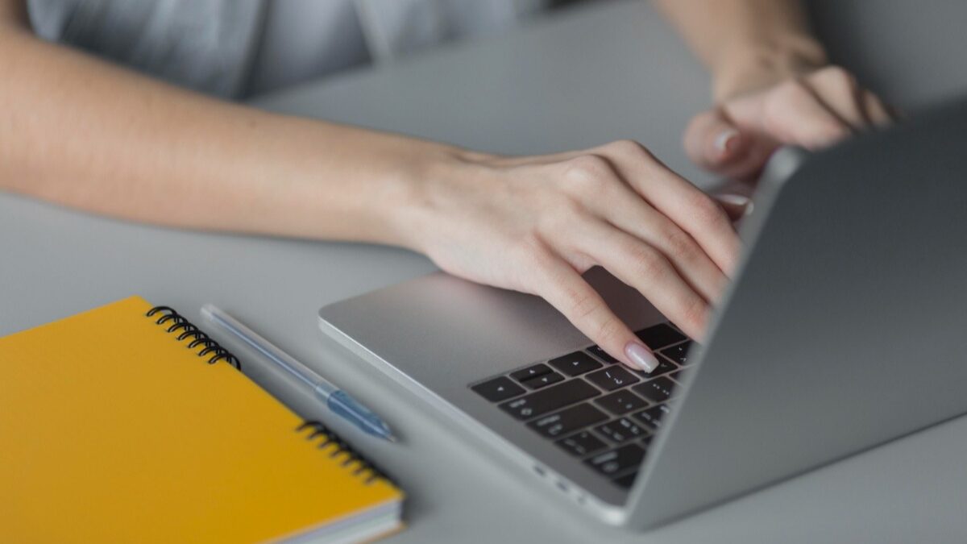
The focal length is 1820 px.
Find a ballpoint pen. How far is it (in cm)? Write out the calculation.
Pixel: (301, 374)
Endpoints: (203, 306), (395, 439)
Span in pixels = √((395 - 203)² + (439 - 306)²) = 234 px
True span ≈ 11.0 cm
Depth = focal length · true span / span in pixels = 1820 · 11.0 / 234 = 85.6 cm
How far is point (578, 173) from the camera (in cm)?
93.7
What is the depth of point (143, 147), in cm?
106.2
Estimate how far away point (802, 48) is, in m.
1.256
